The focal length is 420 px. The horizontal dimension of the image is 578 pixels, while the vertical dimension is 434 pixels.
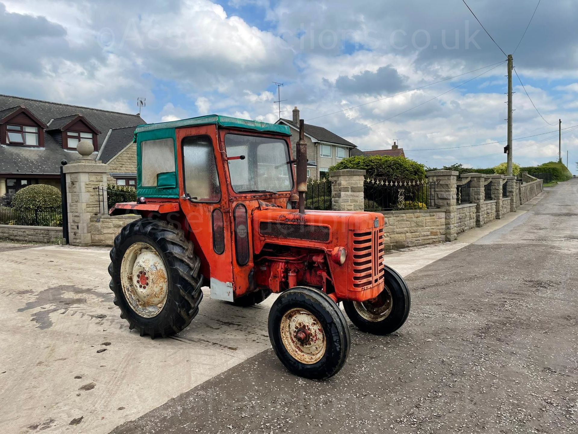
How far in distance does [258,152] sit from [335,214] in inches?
48.2

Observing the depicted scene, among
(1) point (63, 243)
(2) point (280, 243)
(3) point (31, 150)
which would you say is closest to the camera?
(2) point (280, 243)

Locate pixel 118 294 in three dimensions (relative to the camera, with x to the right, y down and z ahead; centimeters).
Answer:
(-199, 90, 484)

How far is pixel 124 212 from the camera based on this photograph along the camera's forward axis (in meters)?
5.38

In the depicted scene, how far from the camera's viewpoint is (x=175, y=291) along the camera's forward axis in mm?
4227

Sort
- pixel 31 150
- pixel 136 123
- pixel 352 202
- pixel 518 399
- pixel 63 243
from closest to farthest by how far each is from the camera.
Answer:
pixel 518 399, pixel 352 202, pixel 63 243, pixel 31 150, pixel 136 123

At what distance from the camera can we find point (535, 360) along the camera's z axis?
401 centimetres

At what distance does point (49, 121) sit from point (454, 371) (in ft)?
97.5

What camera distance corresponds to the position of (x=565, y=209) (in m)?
20.3

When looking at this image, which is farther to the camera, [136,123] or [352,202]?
[136,123]

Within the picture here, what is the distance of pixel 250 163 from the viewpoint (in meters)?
4.48

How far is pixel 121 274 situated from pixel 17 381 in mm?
1505

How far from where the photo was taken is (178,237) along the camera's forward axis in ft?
14.2

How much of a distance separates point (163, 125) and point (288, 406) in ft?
10.3

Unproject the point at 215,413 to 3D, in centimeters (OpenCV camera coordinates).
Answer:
(-54, 146, 309)

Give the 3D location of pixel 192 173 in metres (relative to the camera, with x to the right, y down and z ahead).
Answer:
(-1.03, -0.46, 4.41)

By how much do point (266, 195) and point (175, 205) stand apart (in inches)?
39.7

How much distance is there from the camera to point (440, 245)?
11.1 meters

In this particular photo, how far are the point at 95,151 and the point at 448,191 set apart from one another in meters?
22.3

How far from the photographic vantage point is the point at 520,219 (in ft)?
56.7

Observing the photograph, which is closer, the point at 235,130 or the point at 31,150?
the point at 235,130

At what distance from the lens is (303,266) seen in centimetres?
421
